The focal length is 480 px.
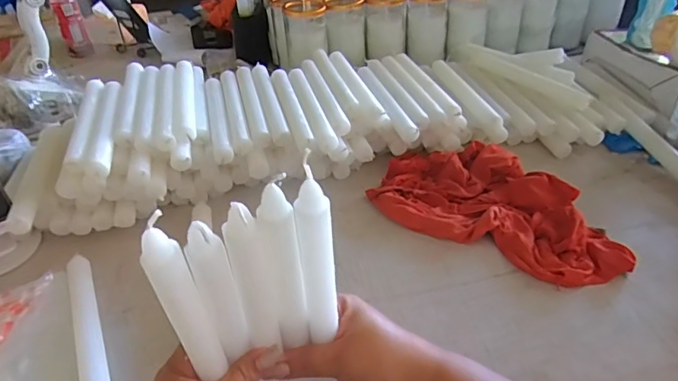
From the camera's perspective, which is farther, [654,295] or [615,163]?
[615,163]

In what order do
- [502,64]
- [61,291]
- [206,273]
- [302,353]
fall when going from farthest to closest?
[502,64], [61,291], [302,353], [206,273]

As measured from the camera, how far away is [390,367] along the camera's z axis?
0.34m

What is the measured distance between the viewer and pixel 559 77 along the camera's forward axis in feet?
2.43

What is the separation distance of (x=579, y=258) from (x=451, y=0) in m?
0.54

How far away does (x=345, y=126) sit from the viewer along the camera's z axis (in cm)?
56.8

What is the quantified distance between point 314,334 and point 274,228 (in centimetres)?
10.5

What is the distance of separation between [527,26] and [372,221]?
0.56 meters

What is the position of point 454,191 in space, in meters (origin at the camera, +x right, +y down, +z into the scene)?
(0.138, 0.001, 0.574)

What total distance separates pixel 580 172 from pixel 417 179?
8.34 inches

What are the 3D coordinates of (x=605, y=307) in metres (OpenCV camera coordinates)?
(0.251, 0.111, 0.451)

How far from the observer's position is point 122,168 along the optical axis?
53.1cm

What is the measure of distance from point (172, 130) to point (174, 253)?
30.1cm

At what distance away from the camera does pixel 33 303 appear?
1.555 ft

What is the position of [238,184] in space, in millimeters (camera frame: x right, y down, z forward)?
(-126, -7, 600)

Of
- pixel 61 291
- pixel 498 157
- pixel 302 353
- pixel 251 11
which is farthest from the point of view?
pixel 251 11

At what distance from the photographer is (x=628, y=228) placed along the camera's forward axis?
1.745 ft

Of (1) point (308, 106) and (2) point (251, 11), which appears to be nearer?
(1) point (308, 106)

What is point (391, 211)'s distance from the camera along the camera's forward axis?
55.8 centimetres

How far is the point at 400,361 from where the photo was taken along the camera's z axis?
0.34 m

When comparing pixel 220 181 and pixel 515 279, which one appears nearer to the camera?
pixel 515 279

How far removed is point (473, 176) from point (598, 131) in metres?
0.19

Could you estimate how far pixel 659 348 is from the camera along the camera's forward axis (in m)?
0.41
